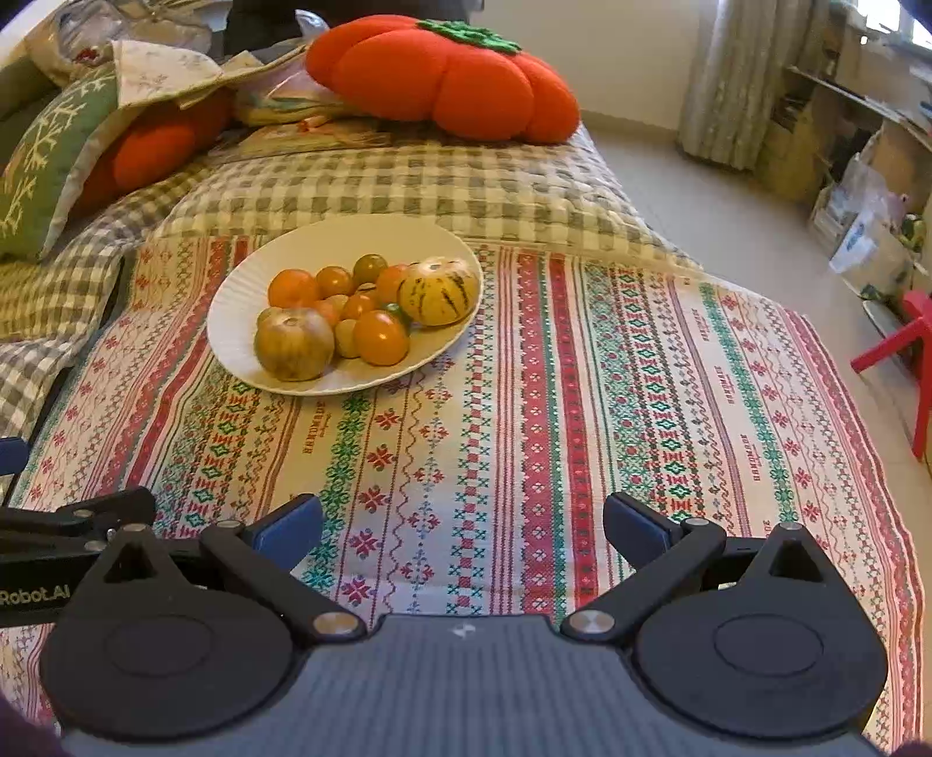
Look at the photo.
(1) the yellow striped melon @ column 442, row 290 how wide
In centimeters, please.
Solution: 4.7cm
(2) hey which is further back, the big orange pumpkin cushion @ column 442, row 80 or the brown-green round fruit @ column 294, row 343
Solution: the big orange pumpkin cushion
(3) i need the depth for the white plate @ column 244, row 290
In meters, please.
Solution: 0.316m
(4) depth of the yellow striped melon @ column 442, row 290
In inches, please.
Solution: 10.2in
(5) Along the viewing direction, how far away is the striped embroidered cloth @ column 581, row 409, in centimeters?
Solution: 29.6cm
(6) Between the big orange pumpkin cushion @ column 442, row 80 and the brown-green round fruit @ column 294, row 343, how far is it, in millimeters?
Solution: 343mm
